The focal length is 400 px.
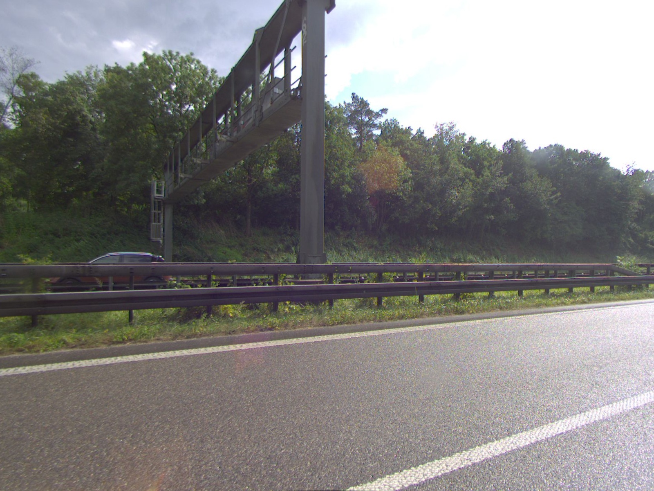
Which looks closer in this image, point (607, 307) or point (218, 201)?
point (607, 307)

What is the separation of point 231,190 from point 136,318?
3222 centimetres

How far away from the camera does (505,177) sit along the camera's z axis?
2279 inches

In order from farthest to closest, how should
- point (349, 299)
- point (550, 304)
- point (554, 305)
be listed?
point (550, 304)
point (554, 305)
point (349, 299)

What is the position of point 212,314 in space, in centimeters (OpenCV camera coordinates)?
(-215, 124, 757)

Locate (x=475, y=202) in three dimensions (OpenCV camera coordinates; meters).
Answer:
(19.99, -5.57, 54.02)

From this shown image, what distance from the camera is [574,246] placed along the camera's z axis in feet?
201

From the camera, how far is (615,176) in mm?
64938

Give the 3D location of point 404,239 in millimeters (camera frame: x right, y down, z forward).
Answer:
(8822, -647, 45807)

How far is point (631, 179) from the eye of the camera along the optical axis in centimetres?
6625

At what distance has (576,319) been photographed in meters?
8.40

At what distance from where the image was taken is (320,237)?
981 centimetres

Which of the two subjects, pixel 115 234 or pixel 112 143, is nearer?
pixel 115 234

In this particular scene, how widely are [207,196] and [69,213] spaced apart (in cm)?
1081

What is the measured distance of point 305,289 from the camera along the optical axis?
324 inches

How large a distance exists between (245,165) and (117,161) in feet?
33.9

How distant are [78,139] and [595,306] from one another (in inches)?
1449

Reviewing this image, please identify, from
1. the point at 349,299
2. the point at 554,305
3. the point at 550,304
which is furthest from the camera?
the point at 550,304

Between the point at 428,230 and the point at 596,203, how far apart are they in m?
31.5

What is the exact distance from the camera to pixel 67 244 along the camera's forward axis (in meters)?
28.3

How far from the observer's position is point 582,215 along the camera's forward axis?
209 ft

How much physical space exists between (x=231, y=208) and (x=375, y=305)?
38.2 metres

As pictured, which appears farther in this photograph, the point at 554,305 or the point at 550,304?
the point at 550,304
